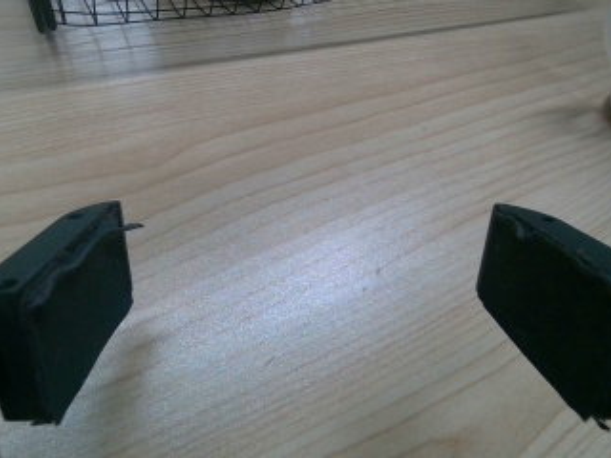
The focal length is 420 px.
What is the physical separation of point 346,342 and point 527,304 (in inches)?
2.26

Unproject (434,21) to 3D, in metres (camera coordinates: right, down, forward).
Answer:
(0.078, -0.127, 0.257)

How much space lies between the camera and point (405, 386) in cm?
12.7

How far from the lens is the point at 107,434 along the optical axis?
0.330ft

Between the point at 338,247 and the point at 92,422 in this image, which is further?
the point at 338,247

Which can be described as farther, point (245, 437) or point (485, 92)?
point (485, 92)

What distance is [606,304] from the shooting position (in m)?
0.069

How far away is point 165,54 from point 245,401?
0.502ft

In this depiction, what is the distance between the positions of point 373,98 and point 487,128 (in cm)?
5.9

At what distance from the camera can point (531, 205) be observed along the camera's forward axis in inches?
7.29

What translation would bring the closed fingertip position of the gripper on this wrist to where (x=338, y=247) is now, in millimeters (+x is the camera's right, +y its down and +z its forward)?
(9, -1, 35)

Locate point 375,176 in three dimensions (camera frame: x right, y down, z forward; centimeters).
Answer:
(2.8, -2.2, 17.2)

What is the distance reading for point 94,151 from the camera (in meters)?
0.146

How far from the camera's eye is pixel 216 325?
12.3 cm

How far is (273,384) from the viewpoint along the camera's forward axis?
0.117 metres

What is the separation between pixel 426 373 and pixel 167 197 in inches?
4.06

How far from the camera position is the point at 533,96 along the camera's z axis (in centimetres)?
23.6

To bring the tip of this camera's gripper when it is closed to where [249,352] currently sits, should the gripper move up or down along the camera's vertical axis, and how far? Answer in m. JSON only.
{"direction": "down", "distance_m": 0.029}

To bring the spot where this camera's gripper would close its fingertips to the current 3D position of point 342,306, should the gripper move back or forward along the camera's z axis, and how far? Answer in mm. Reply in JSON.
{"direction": "forward", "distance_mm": 22}

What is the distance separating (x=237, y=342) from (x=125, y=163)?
0.077 metres

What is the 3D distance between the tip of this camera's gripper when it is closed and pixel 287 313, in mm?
26

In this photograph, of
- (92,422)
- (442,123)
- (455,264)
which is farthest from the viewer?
(442,123)

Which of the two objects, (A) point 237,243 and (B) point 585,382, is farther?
(A) point 237,243

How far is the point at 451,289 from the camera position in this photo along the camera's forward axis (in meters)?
0.150

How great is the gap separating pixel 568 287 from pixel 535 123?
17.4 cm

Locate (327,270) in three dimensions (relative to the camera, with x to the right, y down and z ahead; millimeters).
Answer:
(7, 14, 143)

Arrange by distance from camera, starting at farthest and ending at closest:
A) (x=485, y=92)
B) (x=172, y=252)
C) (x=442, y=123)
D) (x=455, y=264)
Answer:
(x=485, y=92) → (x=442, y=123) → (x=455, y=264) → (x=172, y=252)
